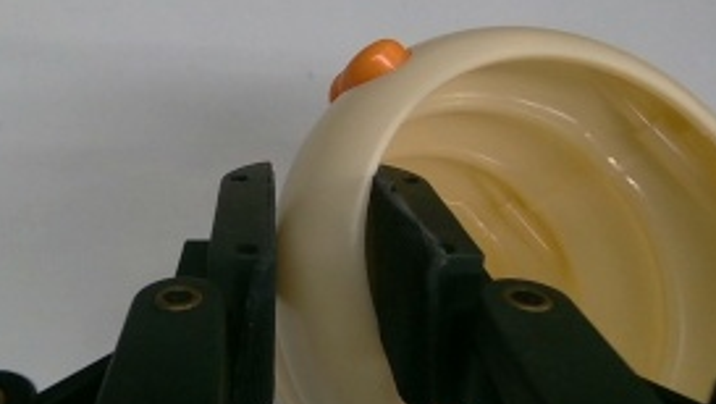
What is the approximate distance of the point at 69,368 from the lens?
0.167 metres

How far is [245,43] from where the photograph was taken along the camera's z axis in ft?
0.751

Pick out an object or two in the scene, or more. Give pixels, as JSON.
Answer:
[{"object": "small orange knob", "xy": [368, 61]}]

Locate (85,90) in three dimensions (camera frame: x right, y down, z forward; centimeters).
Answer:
(-9.8, -4.0, 19.4)

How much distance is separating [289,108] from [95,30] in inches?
3.14

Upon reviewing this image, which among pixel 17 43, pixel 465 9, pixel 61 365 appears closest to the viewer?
pixel 61 365

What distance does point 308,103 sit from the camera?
233 millimetres

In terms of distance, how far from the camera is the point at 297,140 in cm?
22.6

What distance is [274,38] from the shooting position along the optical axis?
0.236 meters

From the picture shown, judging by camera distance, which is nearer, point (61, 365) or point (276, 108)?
point (61, 365)

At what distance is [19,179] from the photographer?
17.6cm

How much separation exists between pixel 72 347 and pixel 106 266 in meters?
0.028

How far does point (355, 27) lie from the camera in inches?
10.05

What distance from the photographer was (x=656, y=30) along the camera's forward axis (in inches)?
13.62

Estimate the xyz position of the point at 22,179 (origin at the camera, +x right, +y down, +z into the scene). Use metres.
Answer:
(-0.112, -0.008, 0.177)

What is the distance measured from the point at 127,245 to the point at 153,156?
34mm

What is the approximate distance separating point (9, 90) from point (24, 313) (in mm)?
78

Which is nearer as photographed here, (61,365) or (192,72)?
(61,365)
